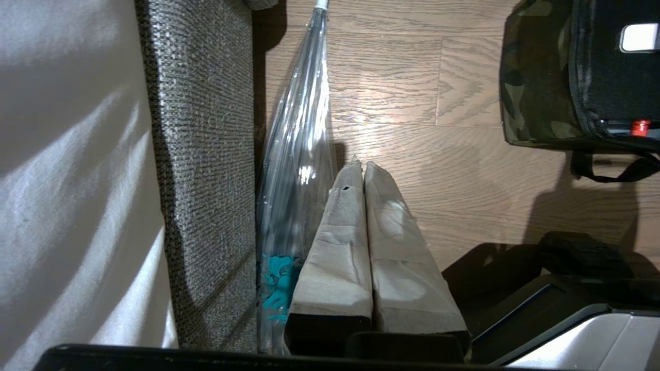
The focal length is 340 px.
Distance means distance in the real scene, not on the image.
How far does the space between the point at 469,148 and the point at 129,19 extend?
0.48 meters

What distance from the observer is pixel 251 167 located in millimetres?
415

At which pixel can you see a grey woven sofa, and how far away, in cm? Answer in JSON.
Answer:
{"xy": [201, 154], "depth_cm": 26.5}

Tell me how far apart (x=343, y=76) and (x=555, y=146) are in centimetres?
32.5

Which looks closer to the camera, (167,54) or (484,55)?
(167,54)

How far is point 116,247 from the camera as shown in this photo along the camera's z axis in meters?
0.17

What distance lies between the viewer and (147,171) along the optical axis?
0.20 m

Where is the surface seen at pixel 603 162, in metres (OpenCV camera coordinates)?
(0.431, -0.043, 0.522)

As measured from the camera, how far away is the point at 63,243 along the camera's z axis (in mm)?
139

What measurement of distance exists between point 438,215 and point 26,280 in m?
0.52

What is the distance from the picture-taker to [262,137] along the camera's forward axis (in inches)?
21.07

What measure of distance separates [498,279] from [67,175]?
60.1 cm

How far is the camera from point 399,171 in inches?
21.33

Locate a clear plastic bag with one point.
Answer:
[296,170]

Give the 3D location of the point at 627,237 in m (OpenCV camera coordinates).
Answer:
(0.484, 0.077, 0.540)

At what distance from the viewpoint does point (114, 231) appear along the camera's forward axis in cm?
17.0

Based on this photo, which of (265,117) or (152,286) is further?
(265,117)

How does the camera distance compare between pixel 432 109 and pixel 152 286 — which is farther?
pixel 432 109

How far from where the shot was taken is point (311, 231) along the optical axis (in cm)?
49.8
